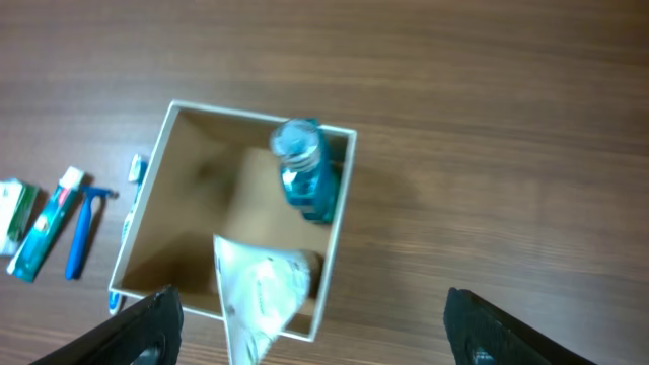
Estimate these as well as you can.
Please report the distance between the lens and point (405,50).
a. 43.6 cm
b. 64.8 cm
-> a
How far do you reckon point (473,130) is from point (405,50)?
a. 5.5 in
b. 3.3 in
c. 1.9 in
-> a
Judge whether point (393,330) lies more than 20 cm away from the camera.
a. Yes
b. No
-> a
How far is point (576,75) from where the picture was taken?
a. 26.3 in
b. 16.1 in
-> b
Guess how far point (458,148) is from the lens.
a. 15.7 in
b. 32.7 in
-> a
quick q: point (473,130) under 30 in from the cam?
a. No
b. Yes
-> b
